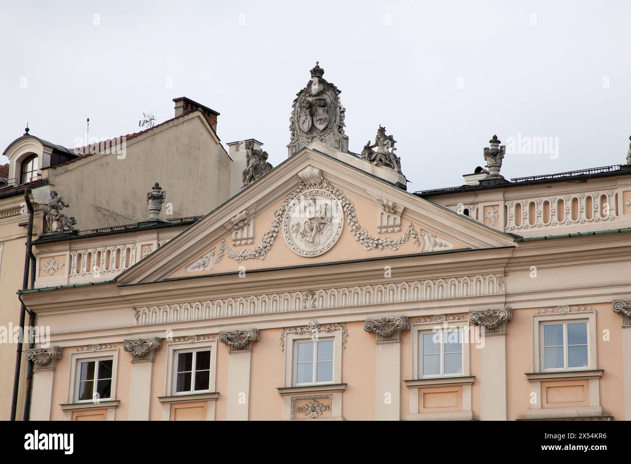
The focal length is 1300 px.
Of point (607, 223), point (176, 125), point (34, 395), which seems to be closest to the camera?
point (607, 223)

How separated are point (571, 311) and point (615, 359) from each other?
4.40 ft

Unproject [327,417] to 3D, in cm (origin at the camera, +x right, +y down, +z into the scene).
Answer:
(25, 388, 2736)

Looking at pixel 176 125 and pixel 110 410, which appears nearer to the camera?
pixel 110 410

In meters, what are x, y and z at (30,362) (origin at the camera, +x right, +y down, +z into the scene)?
(-6.80, 3.12, 31.14)

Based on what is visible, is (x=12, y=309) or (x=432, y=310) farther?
(x=12, y=309)

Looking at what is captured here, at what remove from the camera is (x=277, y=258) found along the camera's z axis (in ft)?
94.8

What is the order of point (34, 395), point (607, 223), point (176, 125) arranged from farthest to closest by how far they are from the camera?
point (176, 125) > point (34, 395) > point (607, 223)

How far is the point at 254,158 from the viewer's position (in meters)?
29.8

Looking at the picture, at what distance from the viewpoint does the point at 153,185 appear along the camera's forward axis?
119 feet

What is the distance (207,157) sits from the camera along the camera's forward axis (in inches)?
1524

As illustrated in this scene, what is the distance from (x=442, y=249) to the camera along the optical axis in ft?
89.4

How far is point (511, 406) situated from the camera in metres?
25.9

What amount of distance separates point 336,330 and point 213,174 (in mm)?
12103

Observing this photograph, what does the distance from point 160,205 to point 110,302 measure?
9.46ft

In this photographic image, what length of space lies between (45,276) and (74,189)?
9.92 feet

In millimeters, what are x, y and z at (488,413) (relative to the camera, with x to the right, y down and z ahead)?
(3434, 3617, 25953)

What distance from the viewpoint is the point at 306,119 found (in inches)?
1155

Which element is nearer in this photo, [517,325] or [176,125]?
[517,325]

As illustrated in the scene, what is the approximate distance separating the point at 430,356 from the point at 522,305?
2200 mm

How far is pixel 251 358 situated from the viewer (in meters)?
28.6

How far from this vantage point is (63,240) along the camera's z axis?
31844 mm
